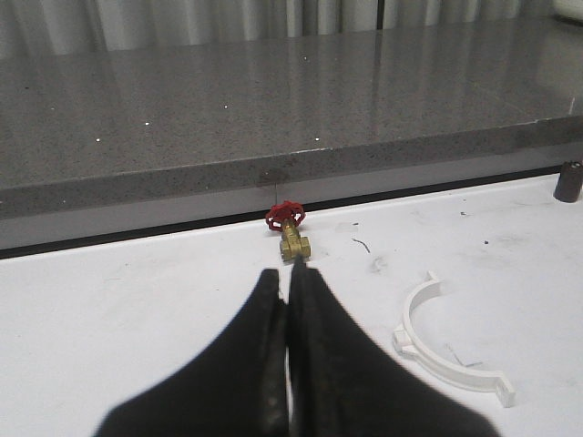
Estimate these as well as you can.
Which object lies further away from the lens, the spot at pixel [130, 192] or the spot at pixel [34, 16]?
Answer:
the spot at pixel [34, 16]
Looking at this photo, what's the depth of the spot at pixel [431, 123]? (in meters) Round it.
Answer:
0.63 meters
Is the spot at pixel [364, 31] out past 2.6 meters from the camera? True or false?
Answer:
false
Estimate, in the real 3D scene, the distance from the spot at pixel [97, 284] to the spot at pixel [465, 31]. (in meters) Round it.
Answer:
1.03 meters
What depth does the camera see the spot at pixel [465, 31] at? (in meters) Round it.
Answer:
1.12 meters
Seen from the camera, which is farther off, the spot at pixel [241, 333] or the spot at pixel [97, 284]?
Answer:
the spot at pixel [97, 284]
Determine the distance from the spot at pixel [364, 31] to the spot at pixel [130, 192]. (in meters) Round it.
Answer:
0.84 meters
